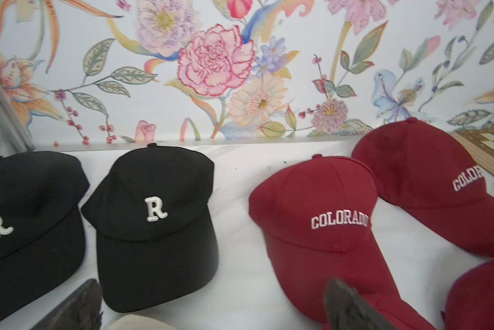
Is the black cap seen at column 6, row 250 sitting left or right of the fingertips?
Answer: Left.
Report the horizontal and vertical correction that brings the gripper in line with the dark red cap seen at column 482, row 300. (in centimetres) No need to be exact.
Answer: Right 32 centimetres; down 17 centimetres.
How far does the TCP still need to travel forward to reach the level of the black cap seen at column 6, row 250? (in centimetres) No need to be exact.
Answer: 15 centimetres.
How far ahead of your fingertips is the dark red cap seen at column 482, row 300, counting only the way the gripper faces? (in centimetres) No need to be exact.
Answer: 11 centimetres.
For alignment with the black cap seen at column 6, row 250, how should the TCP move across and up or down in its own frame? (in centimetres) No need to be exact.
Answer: Left 27 centimetres; down 14 centimetres.
